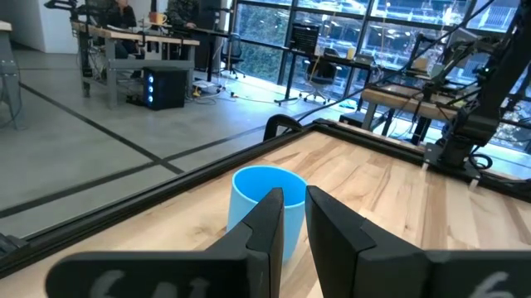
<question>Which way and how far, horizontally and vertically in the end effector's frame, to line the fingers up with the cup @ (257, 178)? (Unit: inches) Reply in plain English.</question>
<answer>To line the gripper up with the cup @ (257, 178) in its own frame, it should move 0.9 inches left and 3.4 inches down.</answer>
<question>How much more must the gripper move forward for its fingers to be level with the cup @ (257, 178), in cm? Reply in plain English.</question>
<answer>The gripper's remaining advance to be level with the cup @ (257, 178) is 19.9 centimetres.</answer>
